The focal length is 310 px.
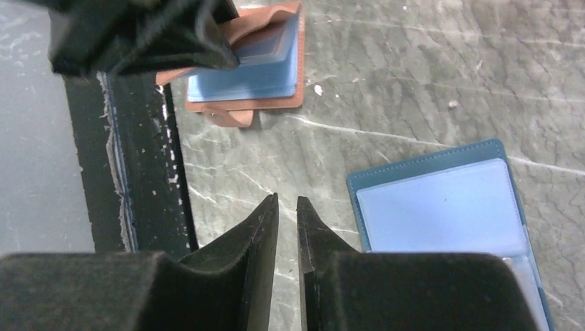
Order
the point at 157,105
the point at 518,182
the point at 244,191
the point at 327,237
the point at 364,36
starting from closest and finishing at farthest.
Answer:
1. the point at 327,237
2. the point at 518,182
3. the point at 364,36
4. the point at 244,191
5. the point at 157,105

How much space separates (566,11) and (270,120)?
0.671ft

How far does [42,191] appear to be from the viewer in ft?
1.114

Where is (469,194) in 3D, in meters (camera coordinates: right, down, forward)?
(0.113, 0.018, 0.194)

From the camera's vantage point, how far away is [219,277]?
4.3 centimetres

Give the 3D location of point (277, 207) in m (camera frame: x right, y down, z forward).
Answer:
(-0.007, 0.019, 0.142)

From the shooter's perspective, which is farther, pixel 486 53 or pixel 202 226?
pixel 202 226

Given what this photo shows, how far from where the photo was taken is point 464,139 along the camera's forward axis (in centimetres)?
20.5

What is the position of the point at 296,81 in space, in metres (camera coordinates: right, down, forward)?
(0.003, -0.062, 0.229)

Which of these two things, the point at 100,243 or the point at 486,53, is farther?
the point at 100,243

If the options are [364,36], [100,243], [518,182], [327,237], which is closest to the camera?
[327,237]

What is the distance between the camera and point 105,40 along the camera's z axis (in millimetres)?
129

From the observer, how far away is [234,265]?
68mm

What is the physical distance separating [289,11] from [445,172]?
0.483ft

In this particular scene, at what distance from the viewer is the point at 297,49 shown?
0.228 meters

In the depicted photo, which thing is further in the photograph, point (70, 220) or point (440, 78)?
point (70, 220)

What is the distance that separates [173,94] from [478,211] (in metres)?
0.260

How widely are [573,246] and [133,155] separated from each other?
35.1cm

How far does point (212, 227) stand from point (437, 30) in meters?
0.234

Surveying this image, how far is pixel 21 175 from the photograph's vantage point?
350mm

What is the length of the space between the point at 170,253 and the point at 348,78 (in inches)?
8.75

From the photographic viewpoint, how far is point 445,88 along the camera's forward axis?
20.7 cm

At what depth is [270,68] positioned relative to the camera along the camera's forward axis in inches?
8.86
